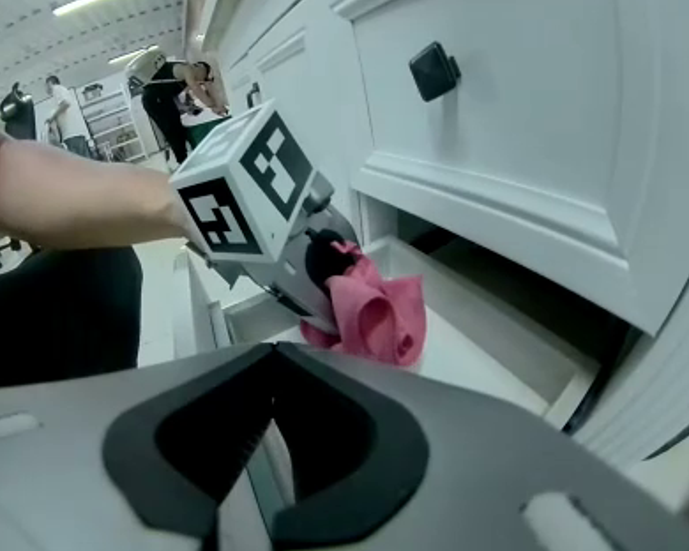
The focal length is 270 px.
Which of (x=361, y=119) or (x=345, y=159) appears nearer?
(x=361, y=119)

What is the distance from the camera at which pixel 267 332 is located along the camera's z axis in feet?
0.985

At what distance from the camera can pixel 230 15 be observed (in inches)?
13.22

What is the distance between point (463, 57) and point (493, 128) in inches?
1.77

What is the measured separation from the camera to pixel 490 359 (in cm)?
26.3

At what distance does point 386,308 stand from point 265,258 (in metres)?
0.099

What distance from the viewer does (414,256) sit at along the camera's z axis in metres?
0.311

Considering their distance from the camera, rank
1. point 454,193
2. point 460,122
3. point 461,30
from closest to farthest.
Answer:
point 461,30 → point 460,122 → point 454,193

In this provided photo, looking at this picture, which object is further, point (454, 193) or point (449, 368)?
point (449, 368)

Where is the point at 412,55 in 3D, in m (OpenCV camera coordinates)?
(0.056, -0.146, 0.148)

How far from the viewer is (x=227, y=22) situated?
36.4 cm

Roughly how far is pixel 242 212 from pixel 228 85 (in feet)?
2.369

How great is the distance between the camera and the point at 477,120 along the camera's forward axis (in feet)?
0.470

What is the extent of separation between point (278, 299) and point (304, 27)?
11.27 inches

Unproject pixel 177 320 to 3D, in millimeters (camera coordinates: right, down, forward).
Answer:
(-119, 38, 173)

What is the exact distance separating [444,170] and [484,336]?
0.164m

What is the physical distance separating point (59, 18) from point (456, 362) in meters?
5.804

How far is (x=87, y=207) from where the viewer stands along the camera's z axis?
15.9 cm

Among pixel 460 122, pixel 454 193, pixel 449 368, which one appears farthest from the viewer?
pixel 449 368

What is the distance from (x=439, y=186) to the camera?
0.194 meters

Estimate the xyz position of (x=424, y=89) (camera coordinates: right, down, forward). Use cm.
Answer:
(5.6, -11.2, 14.3)

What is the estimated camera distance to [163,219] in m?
0.180

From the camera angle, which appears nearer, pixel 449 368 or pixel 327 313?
pixel 327 313
